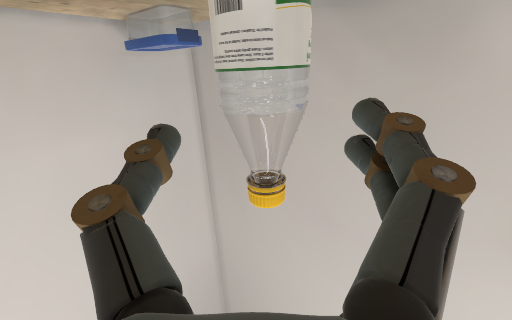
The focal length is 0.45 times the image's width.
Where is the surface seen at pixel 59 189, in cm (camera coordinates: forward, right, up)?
(53.2, -43.3, -6.5)

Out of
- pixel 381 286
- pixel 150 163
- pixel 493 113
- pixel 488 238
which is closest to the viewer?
pixel 381 286

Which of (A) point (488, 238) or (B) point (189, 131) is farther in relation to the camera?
(B) point (189, 131)

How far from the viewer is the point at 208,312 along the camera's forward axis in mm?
1048

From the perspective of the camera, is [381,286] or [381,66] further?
[381,66]

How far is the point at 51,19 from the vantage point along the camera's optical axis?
0.471m

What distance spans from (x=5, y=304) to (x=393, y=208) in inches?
29.55

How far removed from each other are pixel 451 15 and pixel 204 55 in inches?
22.58

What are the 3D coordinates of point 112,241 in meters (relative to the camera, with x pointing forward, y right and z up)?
(0.065, -0.039, -0.022)

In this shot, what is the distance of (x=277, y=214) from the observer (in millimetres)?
747

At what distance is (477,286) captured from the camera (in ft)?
1.587

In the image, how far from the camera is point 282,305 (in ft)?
2.885

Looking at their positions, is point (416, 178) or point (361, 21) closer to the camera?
point (416, 178)

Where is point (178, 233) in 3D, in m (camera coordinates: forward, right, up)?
(0.830, -0.266, -0.253)

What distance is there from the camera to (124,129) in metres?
0.621

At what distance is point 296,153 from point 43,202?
58.1 cm

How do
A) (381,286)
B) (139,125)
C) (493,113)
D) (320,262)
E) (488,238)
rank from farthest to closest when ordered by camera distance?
(320,262) > (139,125) > (488,238) > (493,113) > (381,286)

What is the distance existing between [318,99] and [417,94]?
0.622 feet

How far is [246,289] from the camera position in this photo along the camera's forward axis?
986 millimetres

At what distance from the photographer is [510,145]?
15.35 inches

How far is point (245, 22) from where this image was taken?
13.0 centimetres

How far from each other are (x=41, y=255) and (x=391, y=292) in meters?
0.714
